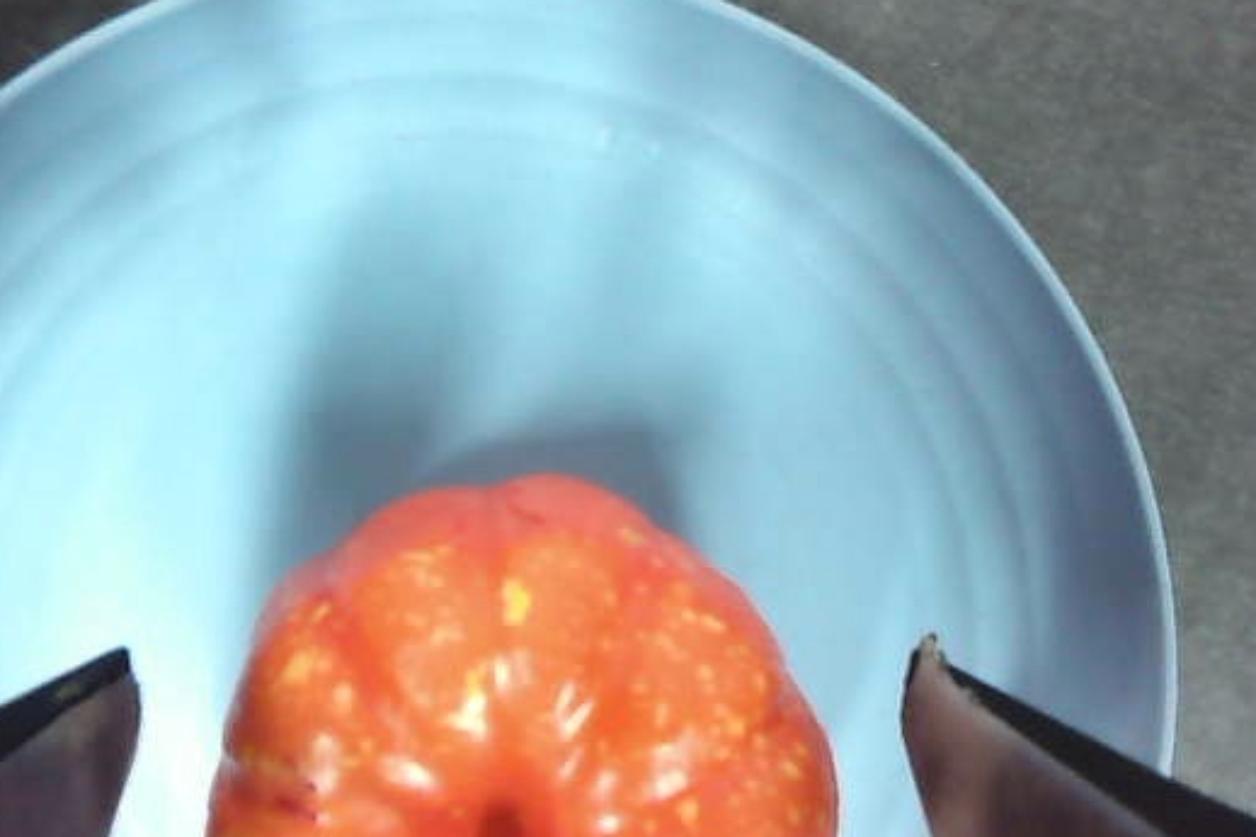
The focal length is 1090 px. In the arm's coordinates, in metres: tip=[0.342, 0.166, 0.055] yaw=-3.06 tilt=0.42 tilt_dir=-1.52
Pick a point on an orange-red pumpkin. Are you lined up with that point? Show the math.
Orange-red pumpkin: pixel (522, 763)
Where the gripper would land: (525, 678)
Offset right in the picture: about -0.001 m
Offset up in the picture: about -0.007 m
Picture right, in the arm's axes = (cos(yaw), sin(yaw)) = (cos(-3.06), sin(-3.06)) = (-0.997, -0.082)
Picture up, in the arm's axes = (-sin(yaw), cos(yaw)) = (0.082, -0.997)
Move = offset right * picture right + offset up * picture up = -0.001 * (-0.997, -0.082) + (-0.007) * (0.082, -0.997) = (0.000, 0.007) m
Target = tip + move = (0.342, 0.166) + (0.000, 0.007) = (0.342, 0.173) m
Distance to move = sqrt(0.000^2 + 0.007^2) = 0.007 m
Lined up (within 0.02 m)? 0.007 < 0.02, so yes
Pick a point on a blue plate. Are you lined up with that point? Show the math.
Blue plate: pixel (459, 205)
Where the gripper would land: (525, 678)
Offset right in the picture: about -0.011 m
Offset up in the picture: about 0.069 m
Picture right, in the arm's axes = (cos(yaw), sin(yaw)) = (cos(-3.06), sin(-3.06)) = (-0.997, -0.082)
Picture up, in the arm's axes = (-sin(yaw), cos(yaw)) = (0.082, -0.997)
Move = offset right * picture right + offset up * picture up = -0.011 * (-0.997, -0.082) + 0.069 * (0.082, -0.997) = (0.017, -0.068) m
Target = tip + move = (0.342, 0.166) + (0.017, -0.068) = (0.359, 0.098) m
Distance to move = sqrt(0.017^2 + (-0.068)^2) = 0.070 m
Lined up (within 0.02 m)? 0.070 >= 0.02, so no
